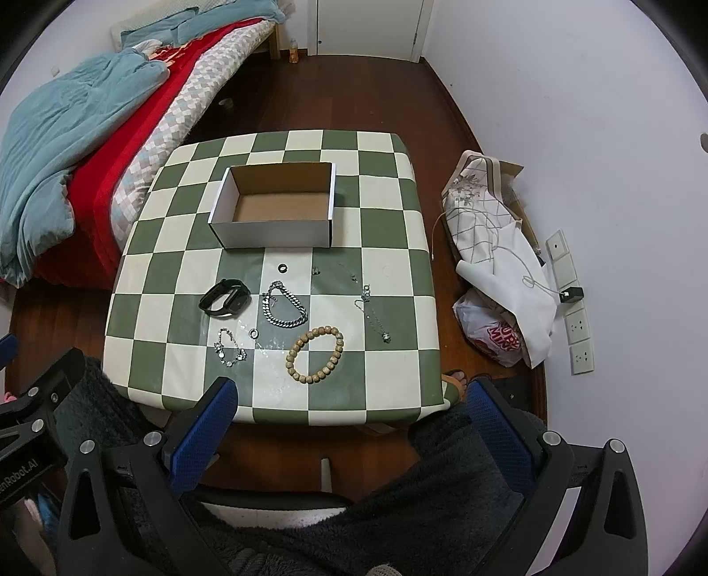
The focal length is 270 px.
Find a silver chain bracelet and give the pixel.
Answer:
(284, 305)

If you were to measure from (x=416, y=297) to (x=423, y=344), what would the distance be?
71mm

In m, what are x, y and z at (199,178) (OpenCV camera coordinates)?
(-0.316, -0.255, 0.461)

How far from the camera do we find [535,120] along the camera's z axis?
0.66m

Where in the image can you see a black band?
(224,299)

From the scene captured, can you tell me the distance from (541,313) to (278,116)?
4.930 ft

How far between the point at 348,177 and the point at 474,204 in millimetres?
523

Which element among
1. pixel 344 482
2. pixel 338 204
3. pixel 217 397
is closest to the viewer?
pixel 217 397

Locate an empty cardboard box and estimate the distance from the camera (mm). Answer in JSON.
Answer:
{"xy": [275, 232], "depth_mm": 376}

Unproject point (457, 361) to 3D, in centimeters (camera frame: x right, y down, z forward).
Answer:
(33.9, 19.3, 81.6)

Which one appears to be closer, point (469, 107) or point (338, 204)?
point (338, 204)

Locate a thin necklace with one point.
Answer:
(374,316)

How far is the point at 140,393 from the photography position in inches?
12.44

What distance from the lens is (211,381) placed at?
33.8cm

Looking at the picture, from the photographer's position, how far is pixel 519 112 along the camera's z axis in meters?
0.73

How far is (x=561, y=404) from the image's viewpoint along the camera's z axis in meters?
0.63

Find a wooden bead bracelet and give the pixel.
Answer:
[314,354]

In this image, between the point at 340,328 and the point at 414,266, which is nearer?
the point at 340,328

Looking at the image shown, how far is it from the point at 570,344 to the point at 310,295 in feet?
2.52

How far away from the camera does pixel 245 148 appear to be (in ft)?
1.62

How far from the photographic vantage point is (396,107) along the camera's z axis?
4.262 feet

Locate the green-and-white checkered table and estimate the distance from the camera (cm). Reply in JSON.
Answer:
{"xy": [390, 390], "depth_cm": 35.4}

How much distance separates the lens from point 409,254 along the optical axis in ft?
1.40
